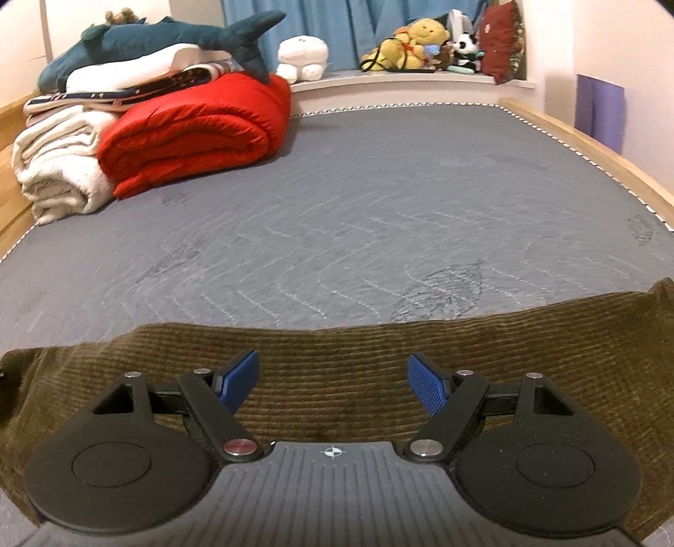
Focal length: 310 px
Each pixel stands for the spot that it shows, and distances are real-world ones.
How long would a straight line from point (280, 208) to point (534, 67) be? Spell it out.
one hundred twenty-six centimetres
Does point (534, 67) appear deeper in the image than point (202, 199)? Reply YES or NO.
YES
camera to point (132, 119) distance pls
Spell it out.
sixty-six centimetres
